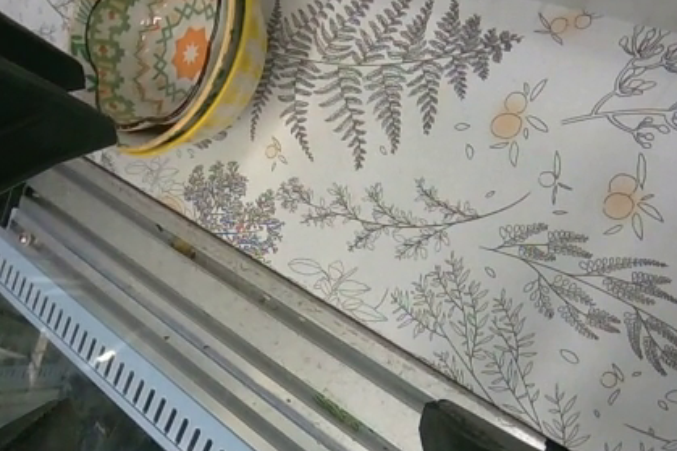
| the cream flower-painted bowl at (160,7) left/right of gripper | left |
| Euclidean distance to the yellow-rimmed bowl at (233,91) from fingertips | 20.7 cm |
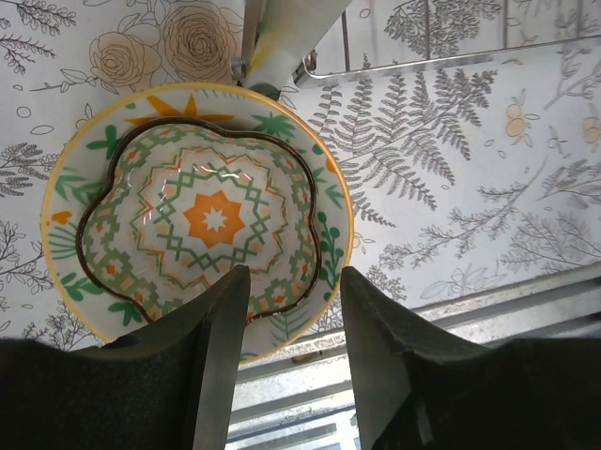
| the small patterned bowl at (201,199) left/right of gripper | left |
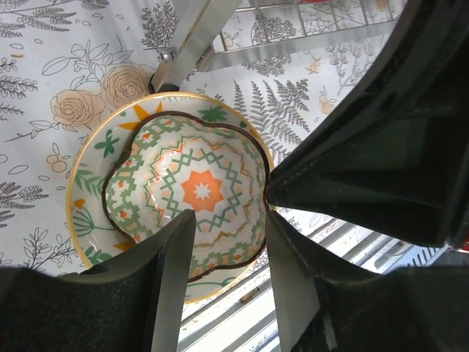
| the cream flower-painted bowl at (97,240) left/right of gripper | left |
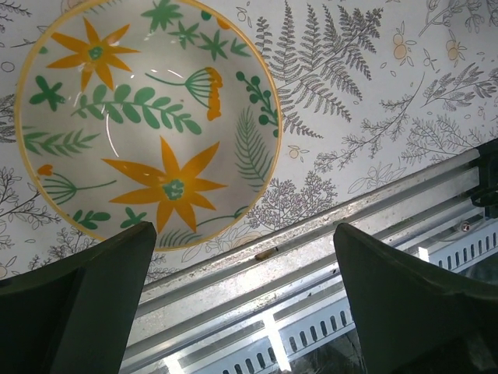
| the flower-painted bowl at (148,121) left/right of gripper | left |
